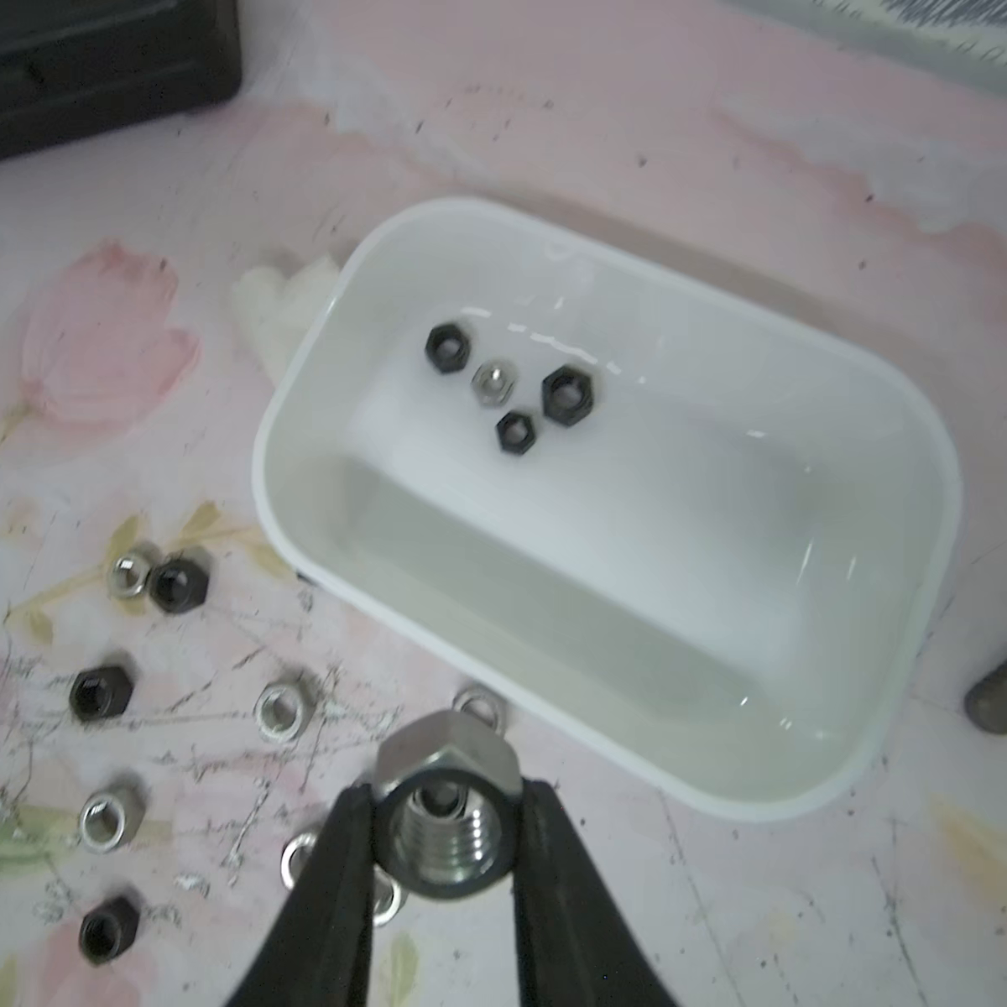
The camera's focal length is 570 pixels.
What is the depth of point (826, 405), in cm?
26.2
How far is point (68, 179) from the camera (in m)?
0.361
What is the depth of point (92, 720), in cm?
27.2
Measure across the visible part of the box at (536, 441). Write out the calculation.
Real size ≈ 27.3 cm
Endpoints: (315, 317), (915, 655)
Apparent size = √((915 − 315)² + (655 − 317)²) = 689 px
